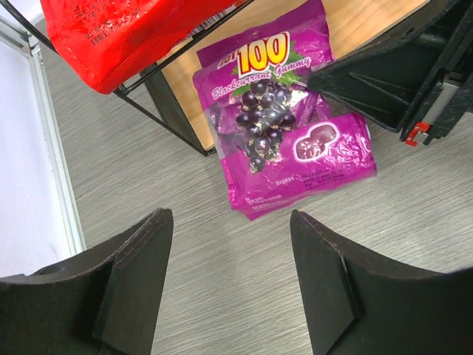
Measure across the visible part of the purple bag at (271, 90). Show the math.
Physical span ≈ 16.3 cm
Opposite edges: (249, 28), (309, 195)
Apparent span = √((309 − 249)² + (195 − 28)²) = 177 px
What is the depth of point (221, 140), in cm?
26.6
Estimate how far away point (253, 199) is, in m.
0.26
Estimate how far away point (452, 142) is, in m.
0.28
